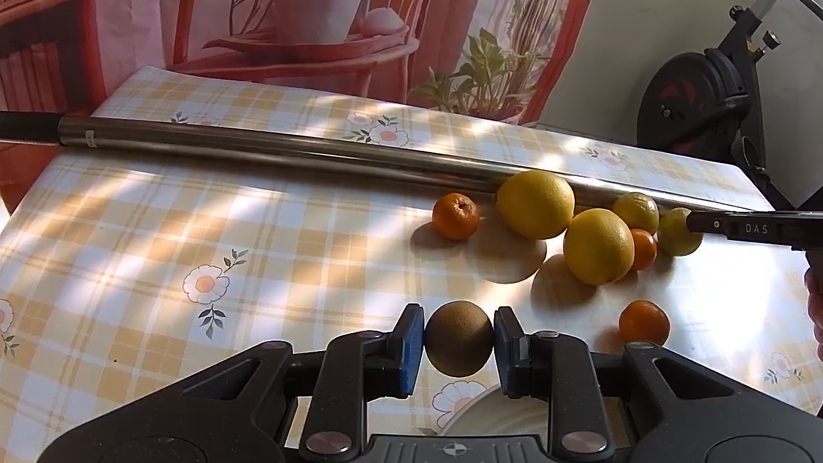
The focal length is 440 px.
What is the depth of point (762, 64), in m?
1.14
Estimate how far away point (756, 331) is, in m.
0.33
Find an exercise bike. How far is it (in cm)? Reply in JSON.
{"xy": [700, 103], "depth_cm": 114.1}
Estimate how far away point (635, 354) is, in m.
0.09
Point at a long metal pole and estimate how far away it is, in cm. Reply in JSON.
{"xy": [214, 143], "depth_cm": 30.6}
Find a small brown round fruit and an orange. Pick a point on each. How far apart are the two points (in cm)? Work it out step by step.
Small brown round fruit: pixel (459, 331), depth ≈ 13.6 cm
Orange: pixel (456, 216), depth ≈ 31.1 cm
Offset in the image plane ≈ 3.5 cm
Depth offset = 31.1 - 13.6 = 17.5 cm
Distance = √(offset in the image plane² + depth offset²) = √(3.5² + 17.5²) = 17.8 cm
